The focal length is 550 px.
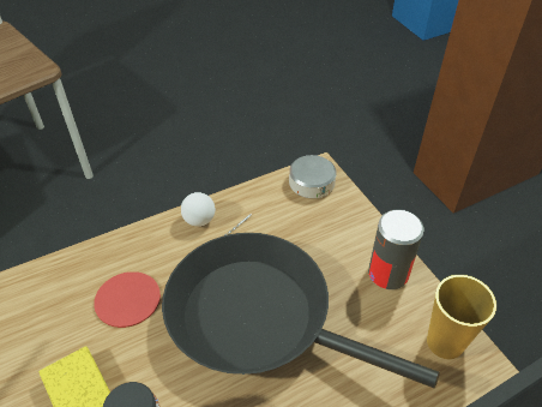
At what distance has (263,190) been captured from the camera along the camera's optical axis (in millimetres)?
1005

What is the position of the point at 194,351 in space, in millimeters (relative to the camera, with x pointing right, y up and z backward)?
(-106, -206, -772)

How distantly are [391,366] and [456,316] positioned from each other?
0.485ft

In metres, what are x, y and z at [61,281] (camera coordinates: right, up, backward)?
(-0.324, -0.121, -0.873)

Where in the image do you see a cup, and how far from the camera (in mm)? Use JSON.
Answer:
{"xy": [463, 307], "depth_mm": 770}

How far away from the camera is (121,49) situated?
268.8 centimetres

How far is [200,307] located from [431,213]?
134.1cm

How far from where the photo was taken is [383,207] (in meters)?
2.00

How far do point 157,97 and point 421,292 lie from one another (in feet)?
6.04

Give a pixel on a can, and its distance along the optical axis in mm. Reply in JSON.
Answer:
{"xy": [312, 177], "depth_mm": 978}

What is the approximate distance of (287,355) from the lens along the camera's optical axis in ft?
2.52

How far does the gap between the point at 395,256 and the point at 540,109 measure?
126.7 cm

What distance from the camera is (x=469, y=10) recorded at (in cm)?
157.2

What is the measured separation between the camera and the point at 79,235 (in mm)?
1914

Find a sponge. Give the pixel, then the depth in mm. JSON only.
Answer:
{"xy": [76, 391], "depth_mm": 724}

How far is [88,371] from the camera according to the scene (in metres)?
0.74

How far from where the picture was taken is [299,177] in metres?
0.98

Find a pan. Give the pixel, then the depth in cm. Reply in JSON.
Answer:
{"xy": [259, 309], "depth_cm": 83.1}
